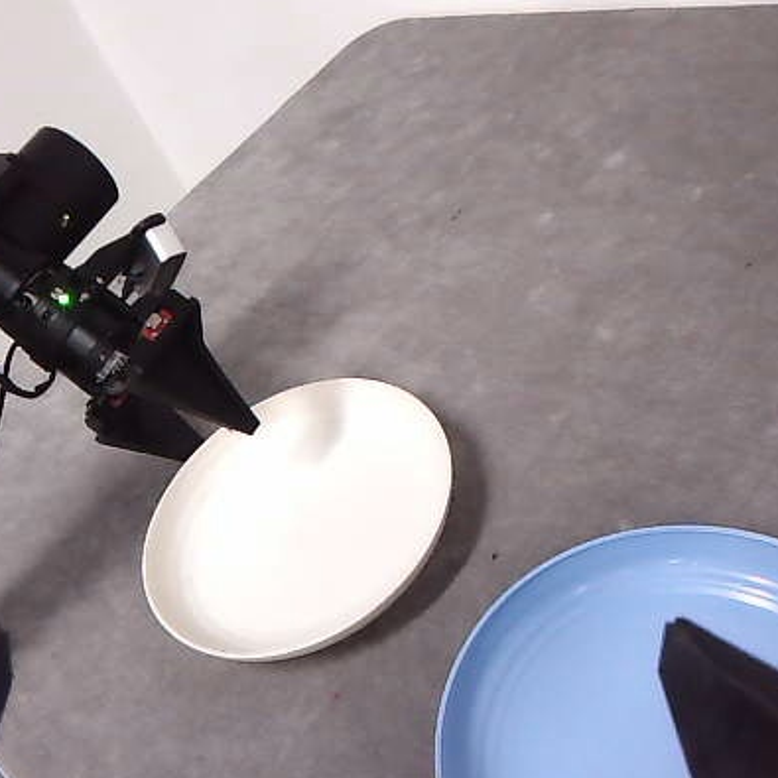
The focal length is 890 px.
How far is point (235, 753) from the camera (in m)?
0.46
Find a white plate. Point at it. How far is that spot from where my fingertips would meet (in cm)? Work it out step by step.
Where the fingertips would meet: at (341, 649), depth ≈ 12.3 cm
White plate: at (290, 528), depth ≈ 53.4 cm
Forward = object depth - fingertip depth = 53.4 - 12.3 = 41.1 cm
Right of the fingertips ≈ -2.8 cm
Down from the fingertips ≈ 2.6 cm
Straight-line distance = sqrt(forward^2 + right^2 + down^2) = sqrt(41.1^2 + (-2.8)^2 + 2.6^2) = 41.3 cm
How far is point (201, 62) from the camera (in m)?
1.25
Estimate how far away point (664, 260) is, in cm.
55.5
